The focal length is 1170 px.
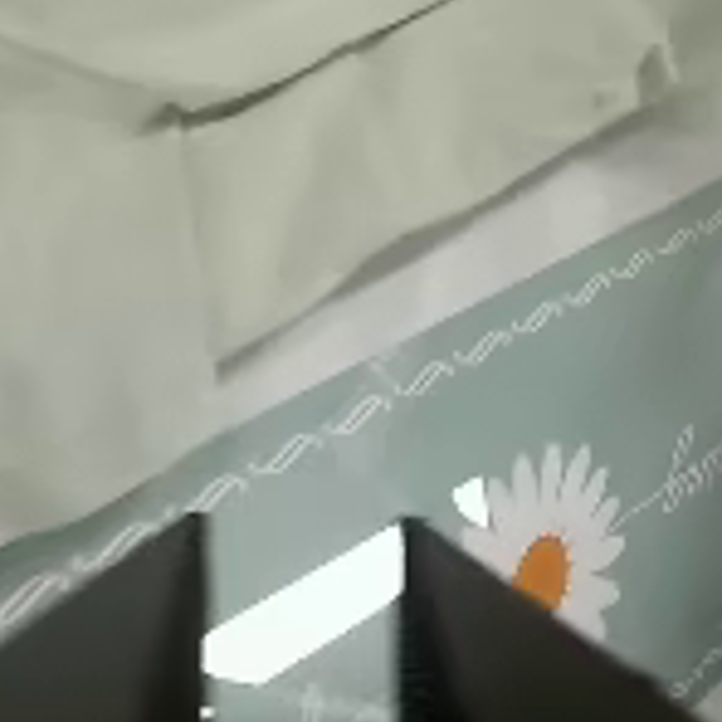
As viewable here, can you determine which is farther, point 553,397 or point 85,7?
point 553,397

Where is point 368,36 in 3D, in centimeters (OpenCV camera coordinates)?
(0.3, -11.4, 41.3)

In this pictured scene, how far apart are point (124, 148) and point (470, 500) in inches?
8.23

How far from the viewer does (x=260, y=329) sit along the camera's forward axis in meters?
0.39

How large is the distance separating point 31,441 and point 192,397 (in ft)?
0.19

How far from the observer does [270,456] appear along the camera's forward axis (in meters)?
0.40

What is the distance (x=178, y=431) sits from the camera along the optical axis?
0.38m

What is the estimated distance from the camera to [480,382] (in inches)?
18.64

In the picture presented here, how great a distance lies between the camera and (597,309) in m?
0.52

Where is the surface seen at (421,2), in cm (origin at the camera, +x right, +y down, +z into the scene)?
(2.2, -13.1, 42.9)

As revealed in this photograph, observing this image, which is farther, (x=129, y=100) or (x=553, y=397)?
(x=553, y=397)

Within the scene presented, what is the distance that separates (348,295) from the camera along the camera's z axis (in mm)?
419

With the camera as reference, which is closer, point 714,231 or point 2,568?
point 2,568

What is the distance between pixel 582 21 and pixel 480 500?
0.20m

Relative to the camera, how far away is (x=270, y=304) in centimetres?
39.6

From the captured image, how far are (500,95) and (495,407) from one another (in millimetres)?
125

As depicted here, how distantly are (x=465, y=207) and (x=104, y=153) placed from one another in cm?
16.1

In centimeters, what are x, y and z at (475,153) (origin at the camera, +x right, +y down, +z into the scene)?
(4.4, -8.0, 45.7)

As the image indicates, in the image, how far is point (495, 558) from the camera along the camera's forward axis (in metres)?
0.49

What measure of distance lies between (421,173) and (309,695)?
197 mm

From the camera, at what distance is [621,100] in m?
0.52
